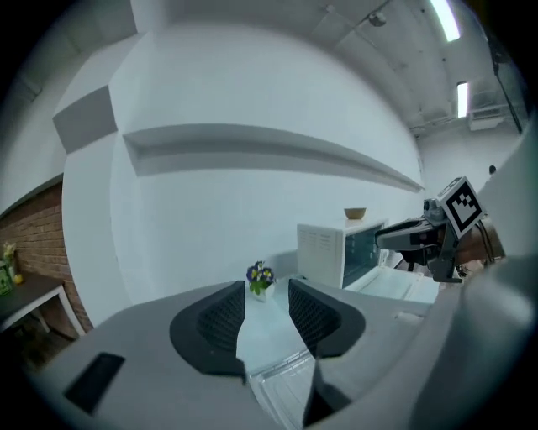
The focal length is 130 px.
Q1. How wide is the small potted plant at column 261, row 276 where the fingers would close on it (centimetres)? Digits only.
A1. 8.8

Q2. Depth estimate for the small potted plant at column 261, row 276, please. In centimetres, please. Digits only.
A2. 41.9

